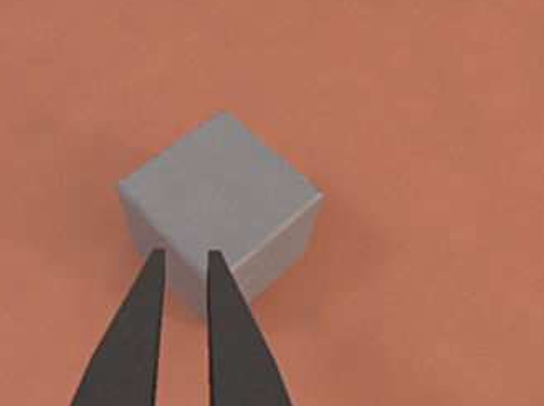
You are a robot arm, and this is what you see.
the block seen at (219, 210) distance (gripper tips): 0.03 m
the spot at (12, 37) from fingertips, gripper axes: left: 0.11 m, up: 0.04 m, forward: 0.19 m
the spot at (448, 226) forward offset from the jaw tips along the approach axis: 0.08 m
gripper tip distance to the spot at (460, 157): 0.18 m
